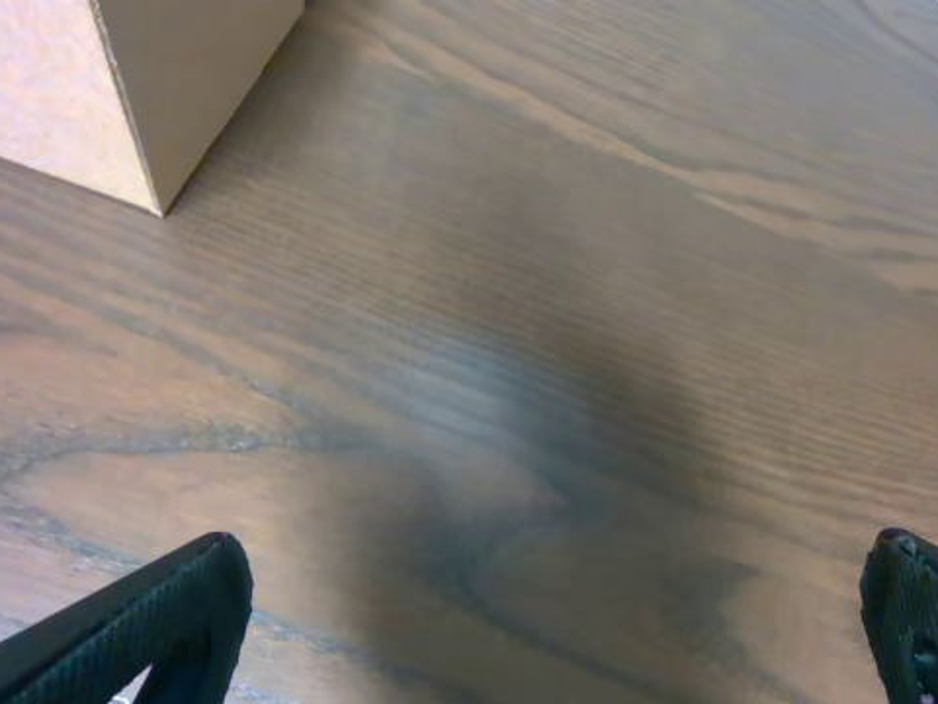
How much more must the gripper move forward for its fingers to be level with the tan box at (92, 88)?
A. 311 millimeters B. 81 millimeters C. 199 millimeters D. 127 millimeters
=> D.
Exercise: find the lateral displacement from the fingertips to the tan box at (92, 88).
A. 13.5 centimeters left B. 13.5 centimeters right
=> A.
